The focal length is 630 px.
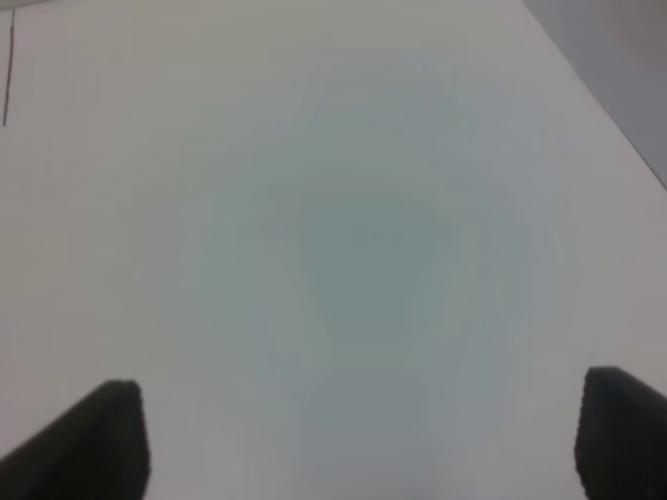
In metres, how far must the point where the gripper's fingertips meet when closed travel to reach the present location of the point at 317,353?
0.274

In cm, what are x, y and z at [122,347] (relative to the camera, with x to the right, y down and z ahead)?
(-13.4, 6.0, 40.5)

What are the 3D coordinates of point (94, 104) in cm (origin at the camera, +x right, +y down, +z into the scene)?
(-20.9, -13.2, 55.9)

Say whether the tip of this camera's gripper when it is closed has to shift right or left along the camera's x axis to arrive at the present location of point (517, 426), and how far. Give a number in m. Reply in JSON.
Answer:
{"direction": "right", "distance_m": 0.099}

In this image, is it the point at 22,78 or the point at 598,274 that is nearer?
the point at 598,274

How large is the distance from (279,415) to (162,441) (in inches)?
2.71

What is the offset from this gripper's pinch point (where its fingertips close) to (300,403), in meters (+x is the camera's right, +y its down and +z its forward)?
(-0.023, 0.058, 0.252)

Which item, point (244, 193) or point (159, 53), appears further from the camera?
point (159, 53)

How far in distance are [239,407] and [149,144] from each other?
255mm

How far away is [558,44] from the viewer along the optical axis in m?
0.561

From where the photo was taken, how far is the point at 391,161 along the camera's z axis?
0.491 meters

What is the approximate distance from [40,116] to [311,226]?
0.276 metres

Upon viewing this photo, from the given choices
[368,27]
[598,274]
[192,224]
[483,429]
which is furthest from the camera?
[368,27]

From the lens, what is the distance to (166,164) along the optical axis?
50.7 cm

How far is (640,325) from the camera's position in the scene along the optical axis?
38.6 centimetres

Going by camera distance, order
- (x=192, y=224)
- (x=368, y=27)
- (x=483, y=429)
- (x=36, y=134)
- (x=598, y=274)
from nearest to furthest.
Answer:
1. (x=483, y=429)
2. (x=598, y=274)
3. (x=192, y=224)
4. (x=36, y=134)
5. (x=368, y=27)

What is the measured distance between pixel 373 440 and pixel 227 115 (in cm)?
31.2

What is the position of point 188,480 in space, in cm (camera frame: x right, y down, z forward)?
(-7.9, 12.5, 34.9)

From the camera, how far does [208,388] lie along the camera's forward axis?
0.383 metres

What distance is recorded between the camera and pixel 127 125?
1.768ft

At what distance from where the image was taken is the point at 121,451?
10.9 centimetres

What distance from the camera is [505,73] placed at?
0.546 m

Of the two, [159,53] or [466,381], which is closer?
[466,381]

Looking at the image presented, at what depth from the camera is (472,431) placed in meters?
0.353

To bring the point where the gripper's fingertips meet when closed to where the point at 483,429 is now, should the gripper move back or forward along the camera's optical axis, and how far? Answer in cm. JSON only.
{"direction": "forward", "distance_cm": 23.4}

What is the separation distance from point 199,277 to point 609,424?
0.355 meters

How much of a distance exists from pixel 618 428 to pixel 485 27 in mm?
549
